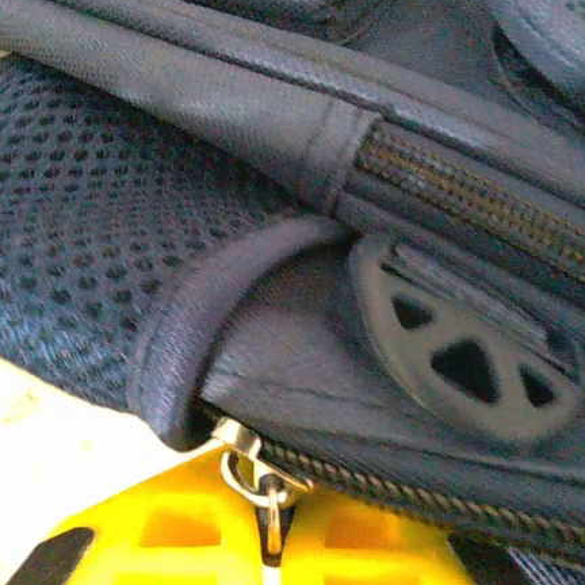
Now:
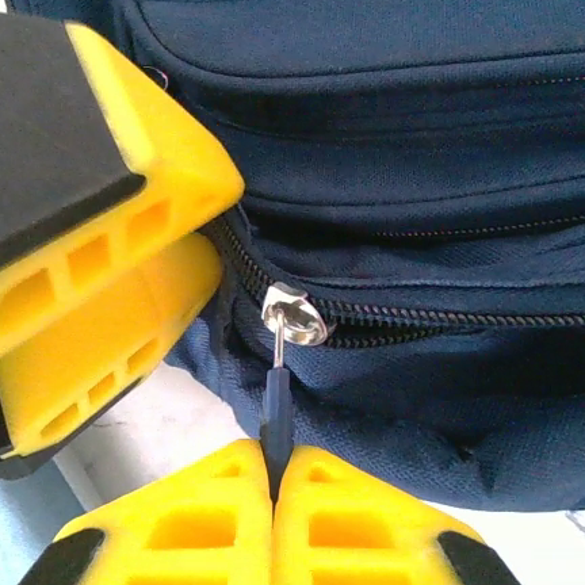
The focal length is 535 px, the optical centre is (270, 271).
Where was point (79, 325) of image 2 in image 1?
out of view
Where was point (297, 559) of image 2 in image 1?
on the gripper
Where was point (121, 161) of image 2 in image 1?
out of view
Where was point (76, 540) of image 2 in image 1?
on the gripper
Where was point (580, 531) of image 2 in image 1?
out of view
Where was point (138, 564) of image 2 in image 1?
on the gripper
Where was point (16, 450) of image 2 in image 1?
out of view
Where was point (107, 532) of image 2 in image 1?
on the gripper
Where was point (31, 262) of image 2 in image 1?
out of view
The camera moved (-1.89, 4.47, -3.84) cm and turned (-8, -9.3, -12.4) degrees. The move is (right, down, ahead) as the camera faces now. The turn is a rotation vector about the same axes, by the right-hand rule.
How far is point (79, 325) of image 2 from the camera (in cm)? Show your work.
Match in image 1: out of view, so can't triangulate
Depth by eye ≈ 11.7 cm
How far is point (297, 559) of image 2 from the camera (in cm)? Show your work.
Match in image 1: it moves with the camera, so can't triangulate
Depth by eye ≈ 5.8 cm
